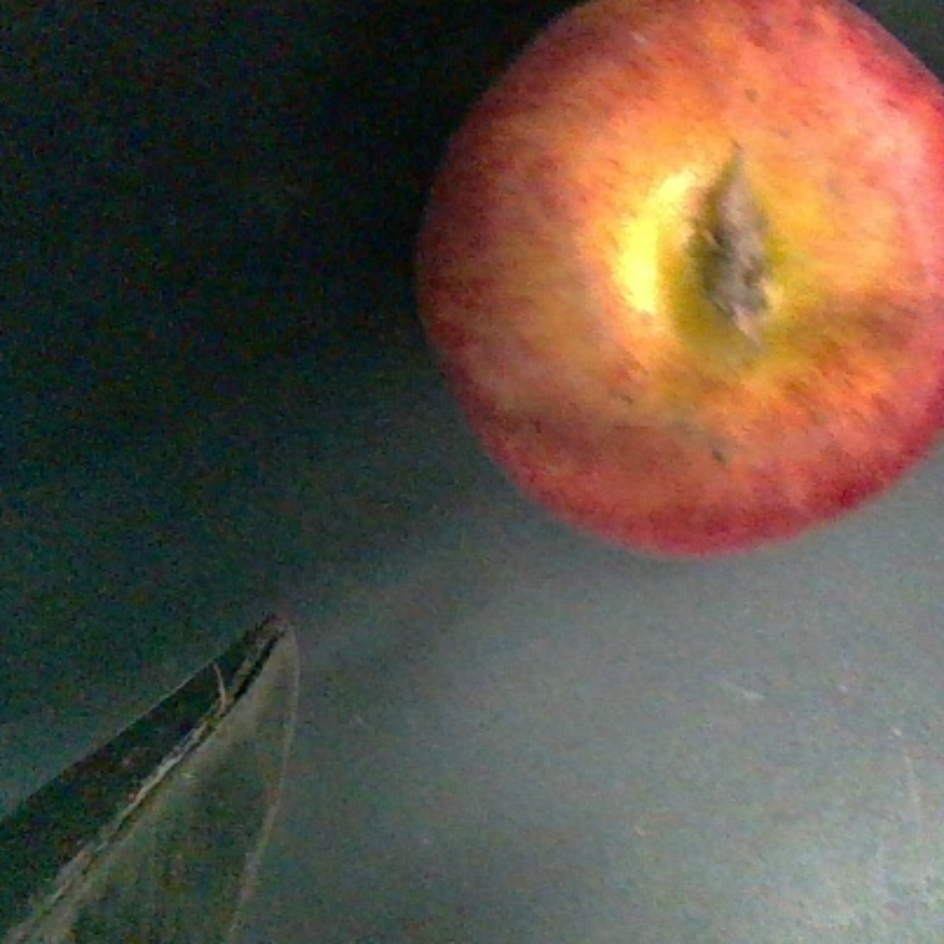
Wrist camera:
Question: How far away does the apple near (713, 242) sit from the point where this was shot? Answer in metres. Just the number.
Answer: 0.096

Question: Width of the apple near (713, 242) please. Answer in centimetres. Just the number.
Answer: 6.6

